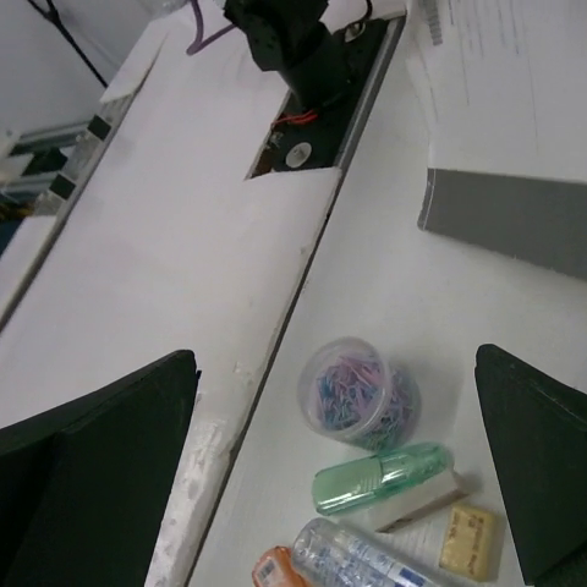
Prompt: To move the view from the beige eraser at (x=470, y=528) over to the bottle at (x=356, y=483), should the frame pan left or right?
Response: Left.

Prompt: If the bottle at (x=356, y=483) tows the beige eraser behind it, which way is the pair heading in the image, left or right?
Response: Left.

